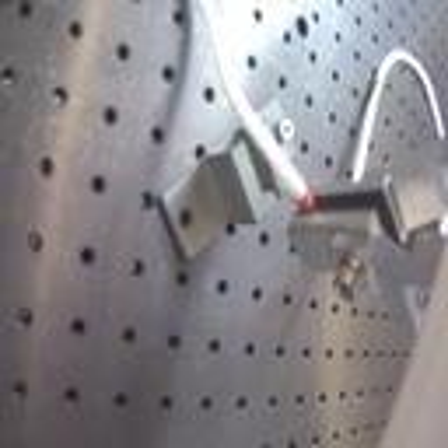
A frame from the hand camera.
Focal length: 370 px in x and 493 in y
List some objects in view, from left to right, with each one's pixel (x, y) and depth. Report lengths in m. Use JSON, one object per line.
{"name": "gray metal bracket", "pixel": [232, 183], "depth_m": 0.173}
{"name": "white cable", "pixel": [358, 162], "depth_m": 0.257}

